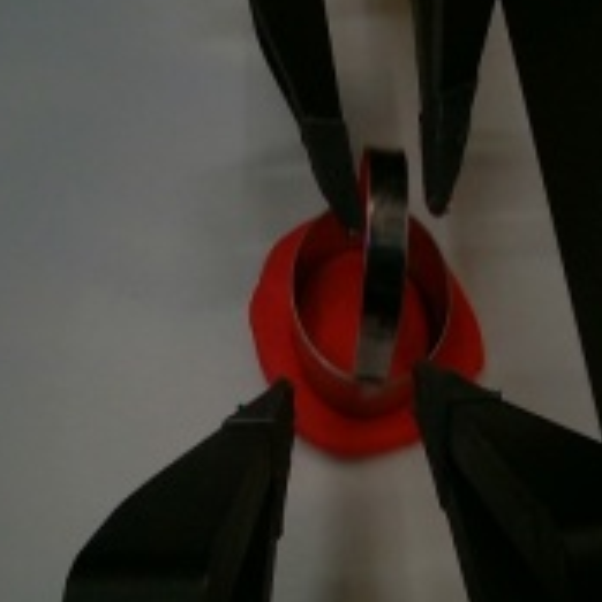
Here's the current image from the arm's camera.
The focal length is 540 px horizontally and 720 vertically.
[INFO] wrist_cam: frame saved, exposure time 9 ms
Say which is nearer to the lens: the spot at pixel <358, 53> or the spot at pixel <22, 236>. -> The spot at pixel <22, 236>
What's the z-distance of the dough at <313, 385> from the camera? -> About 19.2cm
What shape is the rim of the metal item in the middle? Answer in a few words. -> Round, like a circle
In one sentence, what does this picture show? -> A round metal cutter with a strap handle sits on a flattened piece of red dough on a pale surface, with dark gripper fingers reaching in from the top and bottom.
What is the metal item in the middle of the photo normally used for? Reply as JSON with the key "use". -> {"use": "cutting shapes out of dough"}
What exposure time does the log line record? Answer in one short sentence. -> The recorded exposure time is 9 ms.
